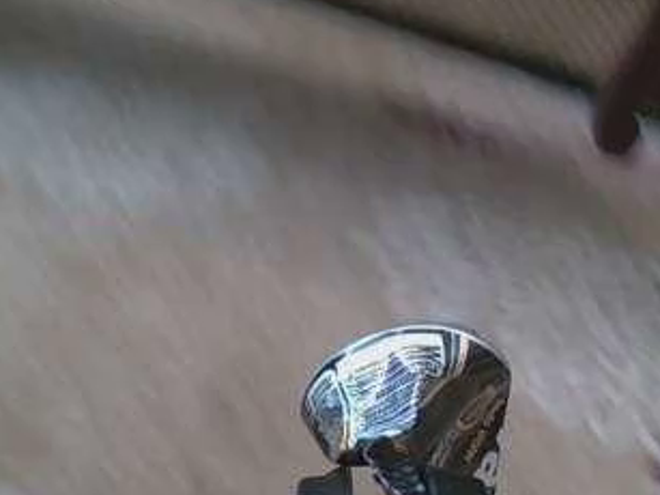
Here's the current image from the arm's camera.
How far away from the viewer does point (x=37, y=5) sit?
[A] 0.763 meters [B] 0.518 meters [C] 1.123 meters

[C] 1.123 meters

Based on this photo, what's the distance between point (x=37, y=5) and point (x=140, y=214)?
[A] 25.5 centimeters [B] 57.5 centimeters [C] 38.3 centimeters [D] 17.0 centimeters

[B] 57.5 centimeters

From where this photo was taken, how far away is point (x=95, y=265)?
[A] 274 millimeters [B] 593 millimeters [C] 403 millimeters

[B] 593 millimeters

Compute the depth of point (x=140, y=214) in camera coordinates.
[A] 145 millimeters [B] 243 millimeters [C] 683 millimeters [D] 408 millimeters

[C] 683 millimeters

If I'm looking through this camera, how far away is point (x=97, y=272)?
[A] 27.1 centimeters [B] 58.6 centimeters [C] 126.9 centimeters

[B] 58.6 centimeters

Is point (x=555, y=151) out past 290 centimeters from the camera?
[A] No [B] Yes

[A] No

